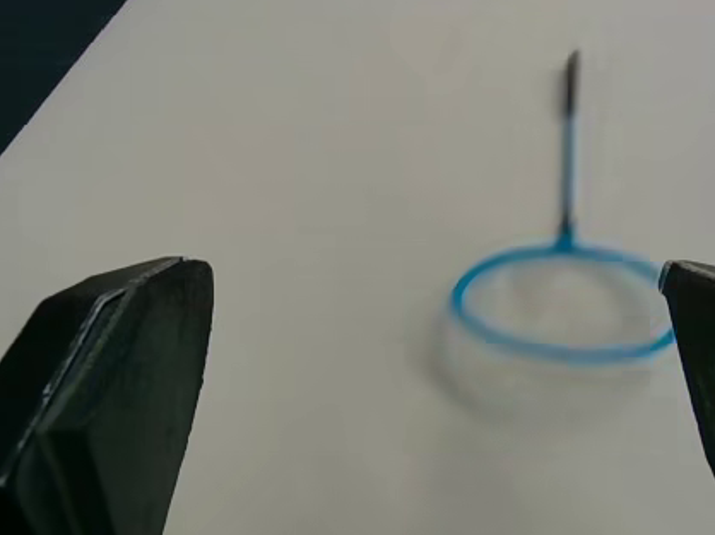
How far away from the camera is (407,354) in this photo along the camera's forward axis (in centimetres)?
18.9

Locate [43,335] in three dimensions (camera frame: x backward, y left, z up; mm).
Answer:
(-67, 31, -7)

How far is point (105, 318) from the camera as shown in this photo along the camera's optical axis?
0.069m

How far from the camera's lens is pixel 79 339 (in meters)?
0.066

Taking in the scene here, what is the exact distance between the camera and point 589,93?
0.848 ft

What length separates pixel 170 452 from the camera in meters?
0.079

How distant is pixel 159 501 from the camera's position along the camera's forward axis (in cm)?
7.5

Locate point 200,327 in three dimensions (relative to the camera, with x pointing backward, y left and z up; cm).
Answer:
(-9.5, 2.2, -0.8)

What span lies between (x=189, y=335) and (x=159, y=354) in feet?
0.042

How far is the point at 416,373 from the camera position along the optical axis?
0.184m

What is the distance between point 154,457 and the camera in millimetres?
74

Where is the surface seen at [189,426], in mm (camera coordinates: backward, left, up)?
(-88, 22, -21)

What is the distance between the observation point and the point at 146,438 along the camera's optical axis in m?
0.072
